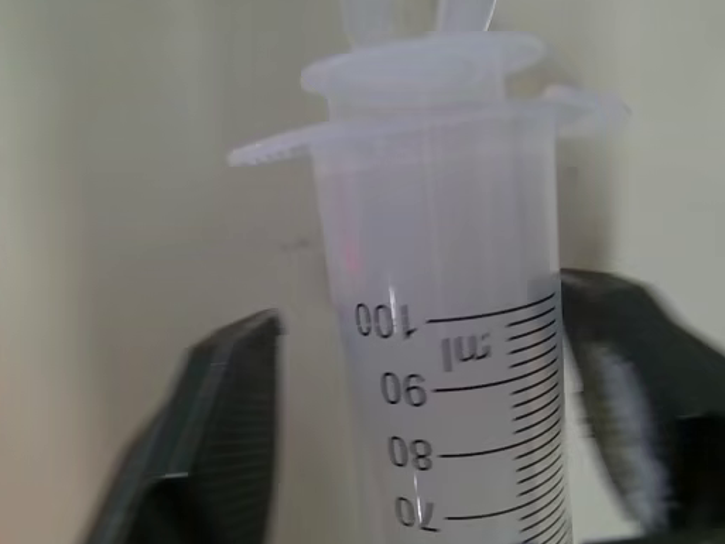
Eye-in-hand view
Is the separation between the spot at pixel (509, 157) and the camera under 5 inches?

yes

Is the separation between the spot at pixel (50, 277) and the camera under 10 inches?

yes

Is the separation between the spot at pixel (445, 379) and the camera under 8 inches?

yes

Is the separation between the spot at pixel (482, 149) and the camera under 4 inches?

yes

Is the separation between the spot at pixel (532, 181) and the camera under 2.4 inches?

no

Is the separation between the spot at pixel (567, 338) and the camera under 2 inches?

no

